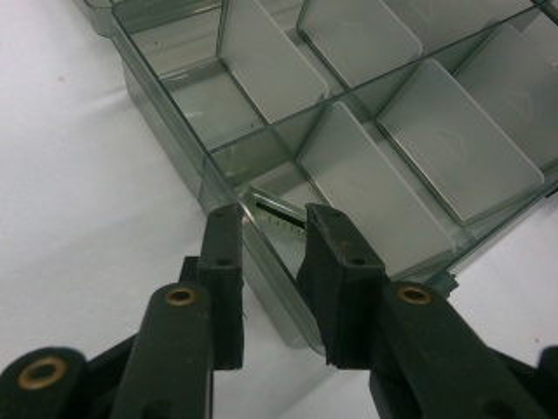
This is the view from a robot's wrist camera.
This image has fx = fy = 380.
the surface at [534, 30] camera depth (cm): 20.3
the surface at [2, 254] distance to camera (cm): 12.2
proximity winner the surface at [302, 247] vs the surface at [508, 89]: surface at [302, 247]
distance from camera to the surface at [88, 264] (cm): 12.9
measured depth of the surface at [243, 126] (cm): 16.6
